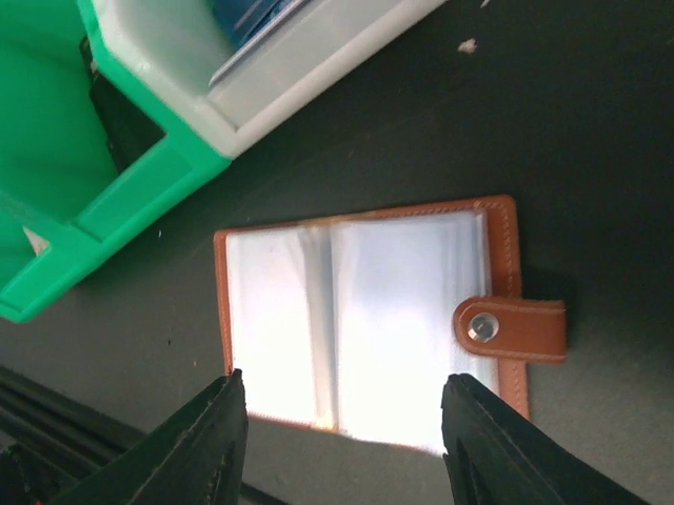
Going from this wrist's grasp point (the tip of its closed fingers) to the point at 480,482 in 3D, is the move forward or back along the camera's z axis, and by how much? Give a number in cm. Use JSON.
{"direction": "back", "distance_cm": 1.9}

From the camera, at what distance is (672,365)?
13.4 cm

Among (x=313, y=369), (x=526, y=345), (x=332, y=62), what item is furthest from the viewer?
(x=313, y=369)

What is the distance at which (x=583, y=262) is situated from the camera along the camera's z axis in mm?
147

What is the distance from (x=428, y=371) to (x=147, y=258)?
201 millimetres

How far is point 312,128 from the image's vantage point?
20.7cm

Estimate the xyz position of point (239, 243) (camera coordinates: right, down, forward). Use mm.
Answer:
(-48, -5, 214)

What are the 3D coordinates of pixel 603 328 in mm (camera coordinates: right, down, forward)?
(96, 26, 144)

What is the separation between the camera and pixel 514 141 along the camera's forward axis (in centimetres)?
15.9

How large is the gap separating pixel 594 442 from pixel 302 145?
0.18 meters

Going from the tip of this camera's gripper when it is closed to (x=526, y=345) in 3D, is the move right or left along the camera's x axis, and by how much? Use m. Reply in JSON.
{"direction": "right", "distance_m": 0.063}

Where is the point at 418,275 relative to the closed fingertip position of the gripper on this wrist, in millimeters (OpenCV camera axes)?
(32, -25, 73)

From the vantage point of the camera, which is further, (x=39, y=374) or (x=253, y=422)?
(x=39, y=374)

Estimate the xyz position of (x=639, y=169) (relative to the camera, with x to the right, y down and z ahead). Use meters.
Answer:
(0.104, -0.029, 0.138)

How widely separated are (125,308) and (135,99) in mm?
166

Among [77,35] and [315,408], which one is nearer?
[315,408]

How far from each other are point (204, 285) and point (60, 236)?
0.09 m

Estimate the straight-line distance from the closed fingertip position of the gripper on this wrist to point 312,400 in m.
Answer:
0.11

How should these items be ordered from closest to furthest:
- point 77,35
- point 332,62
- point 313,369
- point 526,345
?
point 526,345 → point 332,62 → point 313,369 → point 77,35

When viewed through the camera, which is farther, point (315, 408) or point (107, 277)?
point (107, 277)

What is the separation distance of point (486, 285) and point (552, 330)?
28 millimetres

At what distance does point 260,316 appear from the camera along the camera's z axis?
0.21m

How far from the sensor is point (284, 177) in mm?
216

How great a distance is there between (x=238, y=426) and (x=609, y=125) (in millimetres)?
153

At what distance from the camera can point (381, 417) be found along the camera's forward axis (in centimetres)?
17.7

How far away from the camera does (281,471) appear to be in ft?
0.72

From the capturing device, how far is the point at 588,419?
0.15 metres
